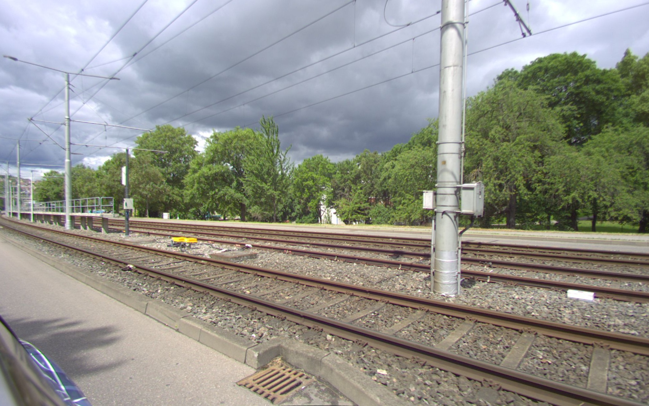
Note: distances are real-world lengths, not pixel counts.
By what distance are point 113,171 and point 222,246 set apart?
45.3m

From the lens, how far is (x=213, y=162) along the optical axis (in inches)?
1833

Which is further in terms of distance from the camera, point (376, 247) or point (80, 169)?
point (80, 169)

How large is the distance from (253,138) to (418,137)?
23481mm

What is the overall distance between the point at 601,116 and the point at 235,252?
37729 millimetres

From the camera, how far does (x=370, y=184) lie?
5801 centimetres

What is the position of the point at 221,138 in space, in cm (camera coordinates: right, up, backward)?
(-1260, 783, -4321)

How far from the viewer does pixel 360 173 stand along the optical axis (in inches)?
2326

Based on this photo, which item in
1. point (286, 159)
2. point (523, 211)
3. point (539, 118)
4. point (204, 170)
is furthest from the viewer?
point (204, 170)

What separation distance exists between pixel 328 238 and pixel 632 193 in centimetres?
1875

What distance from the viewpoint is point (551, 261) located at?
320 inches

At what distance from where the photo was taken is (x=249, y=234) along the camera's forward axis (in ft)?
55.2

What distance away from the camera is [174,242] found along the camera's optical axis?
14.4 m

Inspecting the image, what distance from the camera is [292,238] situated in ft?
48.1

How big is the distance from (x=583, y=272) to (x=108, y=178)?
56.6 meters

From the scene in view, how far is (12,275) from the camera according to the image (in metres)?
7.53

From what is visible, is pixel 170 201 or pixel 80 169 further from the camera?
pixel 80 169

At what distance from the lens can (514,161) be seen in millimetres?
19450

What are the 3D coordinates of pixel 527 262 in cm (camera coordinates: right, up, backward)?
(487, -137, -791)

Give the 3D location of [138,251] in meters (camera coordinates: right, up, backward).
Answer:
(-6.15, -1.63, -11.46)

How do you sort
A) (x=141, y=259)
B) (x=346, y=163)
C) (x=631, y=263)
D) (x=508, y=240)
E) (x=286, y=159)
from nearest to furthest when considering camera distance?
(x=631, y=263) < (x=141, y=259) < (x=508, y=240) < (x=286, y=159) < (x=346, y=163)

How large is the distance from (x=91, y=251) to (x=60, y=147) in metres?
15.5

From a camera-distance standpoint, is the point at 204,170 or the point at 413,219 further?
the point at 204,170
